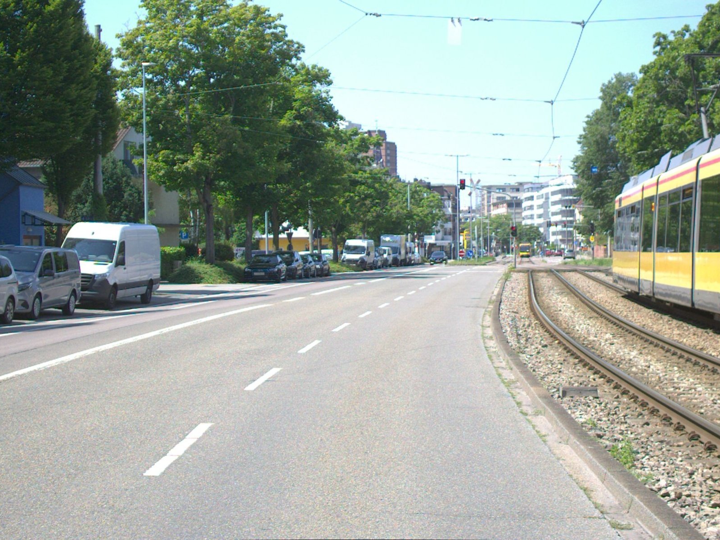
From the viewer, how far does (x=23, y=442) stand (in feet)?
39.0

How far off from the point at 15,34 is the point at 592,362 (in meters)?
33.1

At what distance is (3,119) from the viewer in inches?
1941

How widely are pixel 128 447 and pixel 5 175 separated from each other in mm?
46209

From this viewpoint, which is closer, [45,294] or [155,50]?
[45,294]

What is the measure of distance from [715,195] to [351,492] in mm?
18903

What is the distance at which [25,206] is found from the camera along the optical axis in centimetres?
5619

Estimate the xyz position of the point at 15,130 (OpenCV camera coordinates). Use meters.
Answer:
(-11.26, -4.53, 50.27)

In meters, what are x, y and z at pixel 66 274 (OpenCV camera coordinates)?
(-7.90, 0.12, 41.42)

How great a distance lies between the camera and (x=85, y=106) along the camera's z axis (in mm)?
51625

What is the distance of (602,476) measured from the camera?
10.3 meters

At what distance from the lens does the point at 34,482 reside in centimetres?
983

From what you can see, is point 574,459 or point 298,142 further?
point 298,142

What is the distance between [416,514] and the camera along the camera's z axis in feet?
28.7

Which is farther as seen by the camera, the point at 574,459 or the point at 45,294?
the point at 45,294

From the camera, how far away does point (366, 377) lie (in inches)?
706

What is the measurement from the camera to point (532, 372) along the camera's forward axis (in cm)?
1792

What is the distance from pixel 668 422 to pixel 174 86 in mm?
66372

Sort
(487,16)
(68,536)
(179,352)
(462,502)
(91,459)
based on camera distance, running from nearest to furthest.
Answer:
(68,536), (462,502), (91,459), (179,352), (487,16)

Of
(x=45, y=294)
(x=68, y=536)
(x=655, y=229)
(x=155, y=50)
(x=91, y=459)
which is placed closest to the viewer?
(x=68, y=536)

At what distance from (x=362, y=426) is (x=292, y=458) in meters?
1.89

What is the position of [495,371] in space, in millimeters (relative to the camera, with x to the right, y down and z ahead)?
(1669, 1238, 19012)

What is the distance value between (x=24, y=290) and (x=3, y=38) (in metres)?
14.4
